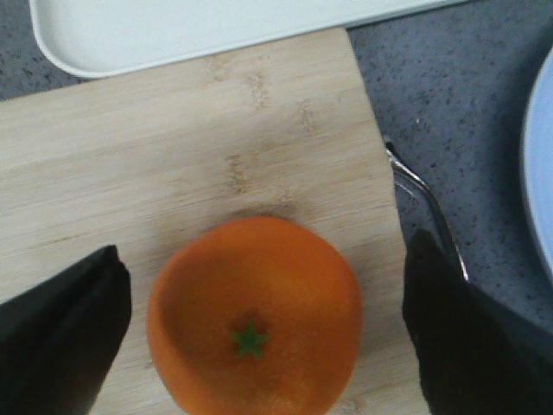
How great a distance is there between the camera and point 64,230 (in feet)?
0.617

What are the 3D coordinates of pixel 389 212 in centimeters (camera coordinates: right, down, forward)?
(5.0, 1.1, 18.9)

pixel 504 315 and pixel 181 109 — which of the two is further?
pixel 181 109

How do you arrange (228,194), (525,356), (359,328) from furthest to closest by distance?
(228,194)
(359,328)
(525,356)

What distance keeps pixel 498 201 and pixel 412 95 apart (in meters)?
0.067

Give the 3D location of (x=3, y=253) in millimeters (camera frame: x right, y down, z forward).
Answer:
(-119, 28, 186)

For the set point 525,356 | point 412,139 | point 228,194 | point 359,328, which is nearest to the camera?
point 525,356

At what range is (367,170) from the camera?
19.4cm

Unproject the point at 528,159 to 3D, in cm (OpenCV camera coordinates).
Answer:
(10.8, -1.2, 18.3)

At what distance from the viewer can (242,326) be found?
127 millimetres

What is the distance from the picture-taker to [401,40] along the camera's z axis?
226 millimetres

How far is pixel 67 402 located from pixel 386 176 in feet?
0.500

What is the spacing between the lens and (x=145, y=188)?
0.630 feet

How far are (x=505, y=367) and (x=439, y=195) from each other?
0.145 m

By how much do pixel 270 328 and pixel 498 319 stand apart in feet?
0.226

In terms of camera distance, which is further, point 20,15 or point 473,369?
point 20,15

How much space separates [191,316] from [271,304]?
0.081 ft

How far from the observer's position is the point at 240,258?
13.4 centimetres

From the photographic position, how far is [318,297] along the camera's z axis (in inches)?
5.16

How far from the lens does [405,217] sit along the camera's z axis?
20.2 centimetres

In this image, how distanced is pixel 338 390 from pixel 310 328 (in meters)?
0.023

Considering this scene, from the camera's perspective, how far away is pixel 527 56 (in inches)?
8.85

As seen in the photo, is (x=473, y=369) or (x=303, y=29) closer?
(x=473, y=369)
